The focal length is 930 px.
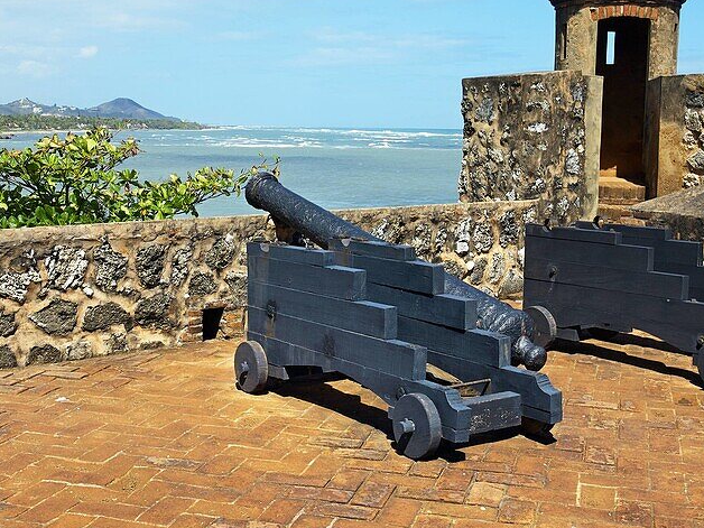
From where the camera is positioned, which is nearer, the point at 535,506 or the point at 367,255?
the point at 535,506

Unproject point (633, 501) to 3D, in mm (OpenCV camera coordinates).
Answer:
(1108, 935, 3821)

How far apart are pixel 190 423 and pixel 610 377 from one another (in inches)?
104

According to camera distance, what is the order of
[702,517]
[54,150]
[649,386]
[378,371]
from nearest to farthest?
[702,517] → [378,371] → [649,386] → [54,150]

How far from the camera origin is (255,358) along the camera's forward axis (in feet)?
16.8

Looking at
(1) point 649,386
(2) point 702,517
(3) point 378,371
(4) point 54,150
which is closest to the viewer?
(2) point 702,517

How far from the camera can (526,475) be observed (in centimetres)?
410

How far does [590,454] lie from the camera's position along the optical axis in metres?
4.37

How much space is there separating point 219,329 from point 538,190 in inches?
142

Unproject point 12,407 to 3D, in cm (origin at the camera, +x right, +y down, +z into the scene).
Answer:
(-178, 76, 486)

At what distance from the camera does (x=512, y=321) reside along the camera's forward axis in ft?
15.8

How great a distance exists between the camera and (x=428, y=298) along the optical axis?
472 centimetres

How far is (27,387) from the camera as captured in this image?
17.2 feet

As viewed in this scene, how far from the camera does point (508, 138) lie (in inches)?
354

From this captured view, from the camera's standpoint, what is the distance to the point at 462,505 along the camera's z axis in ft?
12.3

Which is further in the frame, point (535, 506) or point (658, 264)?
point (658, 264)

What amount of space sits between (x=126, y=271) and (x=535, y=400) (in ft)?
9.69

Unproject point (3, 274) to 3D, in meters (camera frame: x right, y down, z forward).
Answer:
(-2.13, 0.06, 5.61)

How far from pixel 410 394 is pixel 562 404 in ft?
3.23

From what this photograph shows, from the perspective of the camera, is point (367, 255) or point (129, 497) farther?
point (367, 255)

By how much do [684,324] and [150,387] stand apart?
125 inches

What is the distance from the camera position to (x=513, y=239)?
844 cm

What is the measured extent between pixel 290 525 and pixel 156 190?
4.23m
